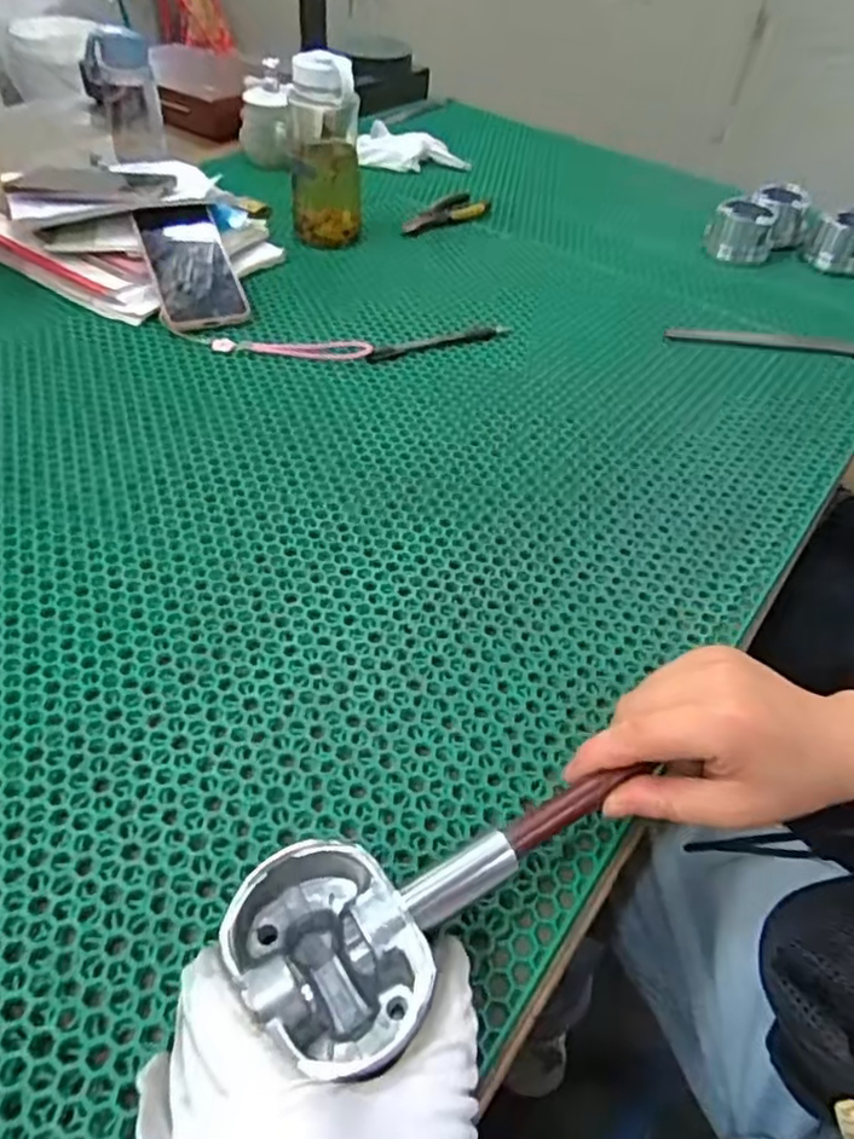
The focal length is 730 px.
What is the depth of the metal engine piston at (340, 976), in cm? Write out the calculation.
Edge pixels: (259, 863), (392, 1064)
Actual size ≈ 9.9 cm
Size in the image = √((392 − 259)² + (1064 − 863)²) = 241 px
Distance = focal length × actual size ÷ size in the image = 730 × 9.9 ÷ 241 = 30.0 cm
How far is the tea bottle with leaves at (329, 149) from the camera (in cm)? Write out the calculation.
Edge pixels: (322, 49), (328, 249)
Actual size ≈ 22.0 cm
Size in the image = √((328 − 322)² + (249 − 49)²) = 200 px
Distance = focal length × actual size ÷ size in the image = 730 × 22.0 ÷ 200 = 80.3 cm
